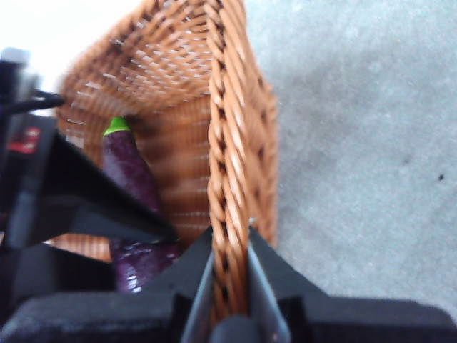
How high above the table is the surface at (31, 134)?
Its height is 18.1 cm.
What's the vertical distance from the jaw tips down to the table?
The drop is 13.7 cm.
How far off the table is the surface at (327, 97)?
It's 0.0 cm up.
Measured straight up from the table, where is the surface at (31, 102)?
Its height is 18.3 cm.
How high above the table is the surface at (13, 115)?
Its height is 19.1 cm.
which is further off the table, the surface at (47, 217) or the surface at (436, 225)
The surface at (47, 217) is higher.
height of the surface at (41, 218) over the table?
It's 16.8 cm up.
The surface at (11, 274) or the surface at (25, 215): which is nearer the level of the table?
The surface at (11, 274) is lower.
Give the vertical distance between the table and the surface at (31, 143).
It's 18.1 cm up.
